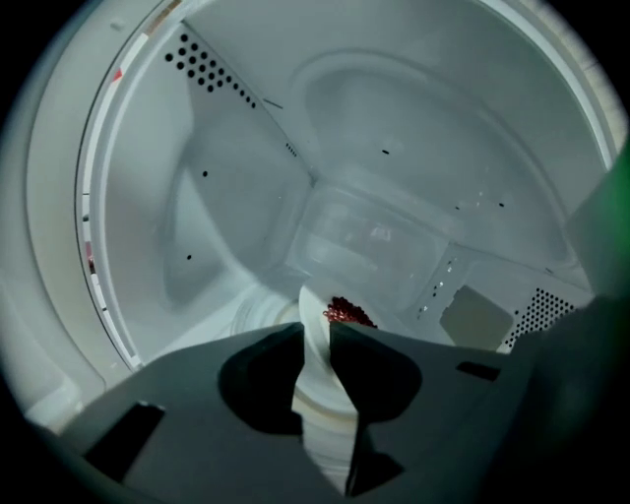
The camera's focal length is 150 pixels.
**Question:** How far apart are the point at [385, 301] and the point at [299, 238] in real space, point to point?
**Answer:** 18.5 centimetres.

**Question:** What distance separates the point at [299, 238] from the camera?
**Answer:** 23.6 centimetres.

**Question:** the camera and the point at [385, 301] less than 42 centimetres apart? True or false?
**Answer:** True.

